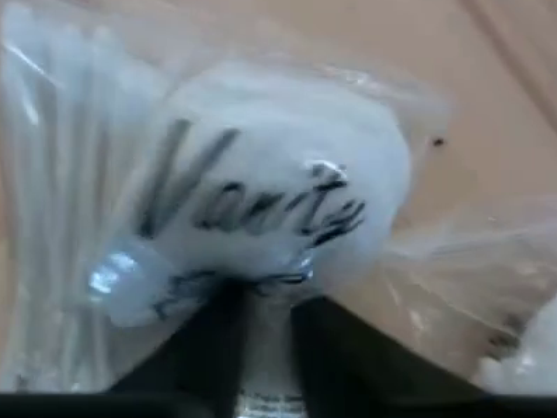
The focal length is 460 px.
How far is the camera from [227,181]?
9.4 cm

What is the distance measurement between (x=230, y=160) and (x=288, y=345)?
0.044 metres

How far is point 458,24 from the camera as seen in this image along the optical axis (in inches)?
4.99

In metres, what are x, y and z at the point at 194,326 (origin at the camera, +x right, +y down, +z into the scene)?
(-0.015, 0.021, 0.078)

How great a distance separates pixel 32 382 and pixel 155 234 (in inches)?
1.94

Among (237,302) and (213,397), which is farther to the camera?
(237,302)

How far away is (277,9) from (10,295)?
98 mm

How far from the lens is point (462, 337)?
125mm

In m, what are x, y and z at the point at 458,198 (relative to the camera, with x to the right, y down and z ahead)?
(0.046, -0.003, 0.126)

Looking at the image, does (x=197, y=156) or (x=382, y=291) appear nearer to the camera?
(x=197, y=156)

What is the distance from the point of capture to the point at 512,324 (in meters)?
0.128

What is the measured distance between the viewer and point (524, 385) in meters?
0.108

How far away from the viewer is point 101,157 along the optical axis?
4.14 inches

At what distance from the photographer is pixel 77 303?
0.341 ft

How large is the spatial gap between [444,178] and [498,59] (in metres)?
0.035

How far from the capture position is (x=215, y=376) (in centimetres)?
6.1

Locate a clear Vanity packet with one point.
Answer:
(251, 208)

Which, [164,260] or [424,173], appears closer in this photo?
[164,260]
